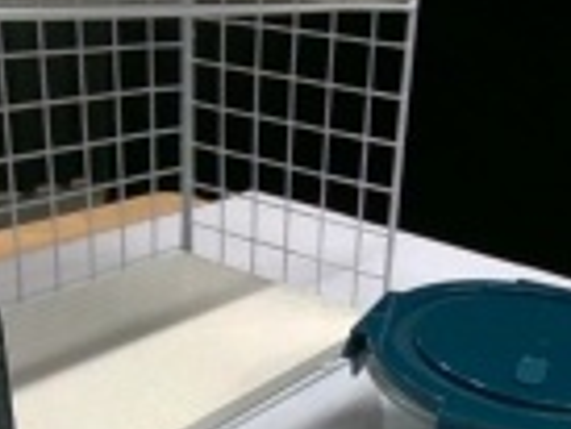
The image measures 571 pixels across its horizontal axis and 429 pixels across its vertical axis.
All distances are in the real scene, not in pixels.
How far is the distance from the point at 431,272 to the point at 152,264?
0.19m

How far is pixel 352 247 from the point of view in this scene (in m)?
0.66

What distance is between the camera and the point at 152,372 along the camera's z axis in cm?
43.7

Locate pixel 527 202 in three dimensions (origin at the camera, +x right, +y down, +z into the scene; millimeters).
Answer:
(368, -18, 1357)

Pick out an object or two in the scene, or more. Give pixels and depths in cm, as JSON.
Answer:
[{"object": "dark teal clip-on lid", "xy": [539, 364], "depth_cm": 35.0}]

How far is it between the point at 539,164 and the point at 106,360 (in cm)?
101.3

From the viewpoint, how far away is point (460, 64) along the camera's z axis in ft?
4.55

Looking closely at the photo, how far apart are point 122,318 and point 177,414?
0.10 m

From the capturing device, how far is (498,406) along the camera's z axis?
322 mm

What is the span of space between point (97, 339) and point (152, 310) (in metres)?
0.04

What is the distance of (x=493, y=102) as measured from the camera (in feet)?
4.48

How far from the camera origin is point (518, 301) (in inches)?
16.05

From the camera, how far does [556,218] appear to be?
4.371 feet

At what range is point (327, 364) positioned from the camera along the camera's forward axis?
18.81 inches

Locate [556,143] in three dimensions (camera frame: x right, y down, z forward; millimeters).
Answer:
(397, -103, 1313)
